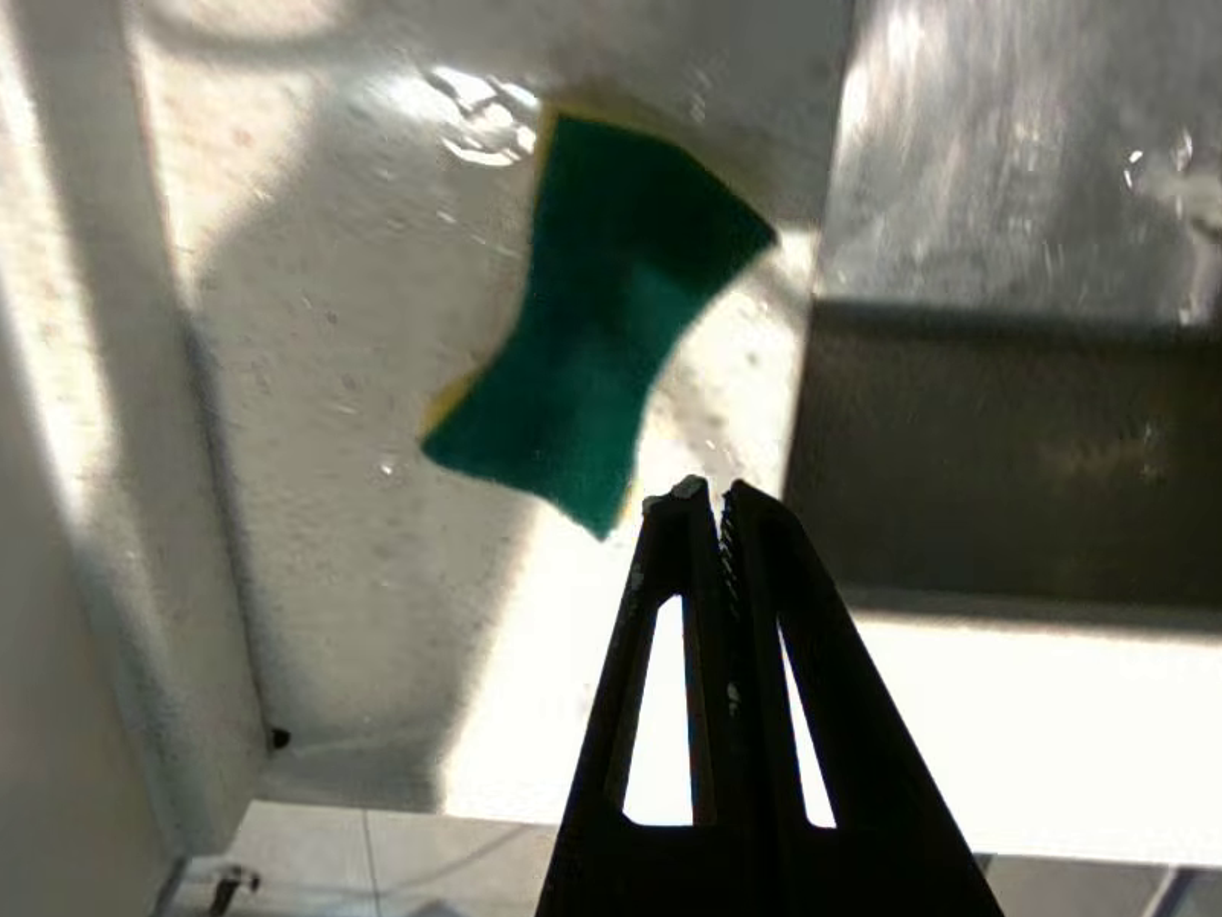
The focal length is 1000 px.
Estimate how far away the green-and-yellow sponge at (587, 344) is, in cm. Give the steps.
Physical size ≈ 9.1 cm
Endpoints: (519, 491), (679, 146)
Size in pixels = √((679 − 519)² + (491 − 146)²) = 380 px
Distance = focal length × physical size / size in pixels = 1000 × 9.1 / 380 = 23.9 cm
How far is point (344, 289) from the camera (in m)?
0.25
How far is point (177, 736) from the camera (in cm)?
27.4
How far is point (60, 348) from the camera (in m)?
0.21
